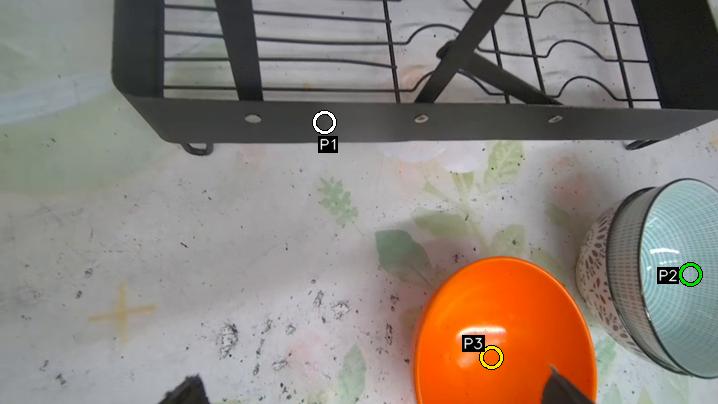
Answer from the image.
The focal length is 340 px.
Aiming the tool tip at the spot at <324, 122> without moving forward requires 1.1 inches left and 1.5 inches up.
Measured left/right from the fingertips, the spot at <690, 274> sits 9.3 inches right.
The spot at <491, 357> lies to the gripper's right.
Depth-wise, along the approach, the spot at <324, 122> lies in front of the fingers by 5.3 inches.
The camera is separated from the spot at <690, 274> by 9.9 inches.
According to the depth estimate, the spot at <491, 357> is 8.9 inches from the camera.
